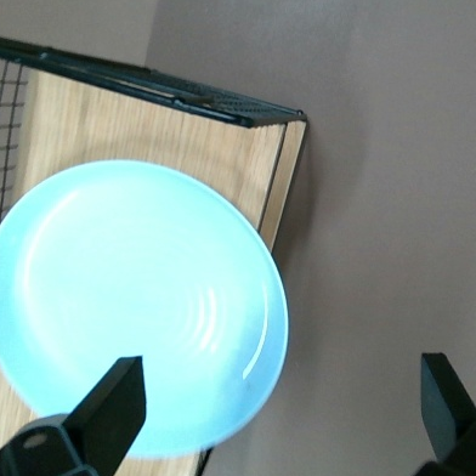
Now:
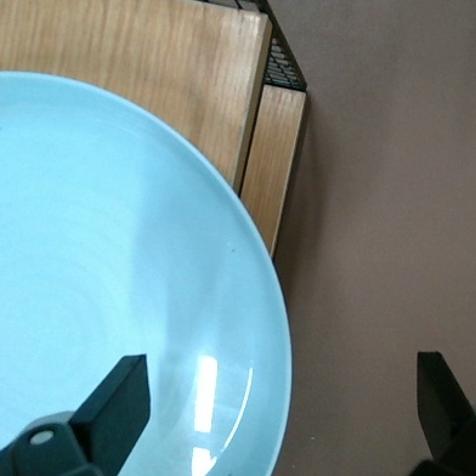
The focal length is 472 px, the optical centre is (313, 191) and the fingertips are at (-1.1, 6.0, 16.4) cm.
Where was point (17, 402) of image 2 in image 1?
[130, 327]
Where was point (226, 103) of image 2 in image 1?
[256, 177]
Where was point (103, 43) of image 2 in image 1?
[181, 134]
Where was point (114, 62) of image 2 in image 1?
[188, 147]
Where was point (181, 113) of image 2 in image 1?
[228, 180]
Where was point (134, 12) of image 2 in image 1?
[201, 118]
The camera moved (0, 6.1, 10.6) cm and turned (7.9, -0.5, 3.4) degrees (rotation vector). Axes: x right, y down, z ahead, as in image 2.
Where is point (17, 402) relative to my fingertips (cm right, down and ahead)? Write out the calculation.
In image 1: (130, 327)
Lens distortion: small
Without the rotation = (130, 327) rotated by (-7.9, 0.5, -3.4) degrees = (136, 412)
Shift in x = 136 - 17 = 119 px
Pixels from centre = 136 - 313 = -177 px
Depth = (focal length · move right - pixels from centre · move ahead) / shift = (472 · 0 - (-177) · 10.6) / 119 = (0 - (-1876.2)) / 119 = 1876.2 / 119 = 15.8 cm
Right of the camera ≈ -10.1 cm
Down from the camera ≈ 7.2 cm
Offset = (right, down, depth) - fingertips = (-10.1, 7.2, 15.8) - (-1.1, 6.0, 16.4) = (-9.0, 1.2, -0.6) cm
Is that point where the fingertips would close? no
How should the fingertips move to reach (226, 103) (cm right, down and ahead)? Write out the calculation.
In image 1: (256, 177)
Lens distortion: small
Without the rotation = (256, 177) rotated by (-7.9, 0.5, -3.4) degrees = (261, 246)
Shift in y = 246 - 103 = 143 px
Pixels from centre = 246 - 191 = 55 px
Depth = (focal length · move down - pixels from centre · move ahead) / shift = (472 · 6.1 - 55 · 10.6) / 143 = (2879.2 - 583) / 143 = 2296.2 / 143 = 16.1 cm
Right of the camera = (x - centre x) · depth / focal length = (226 - 313) · 16.1 / 472 = -3.0 cm
Down from the camera = (y - centre y) · depth / focal length = (103 - 191) · 16.1 / 472 = -3.0 cm
Offset = (right, down, depth) - fingertips = (-3.0, -3.0, 16.1) - (-1.1, 6.0, 16.4) = (-1.9, -9.0, -0.3) cm
Is that point where the fingertips would close? no
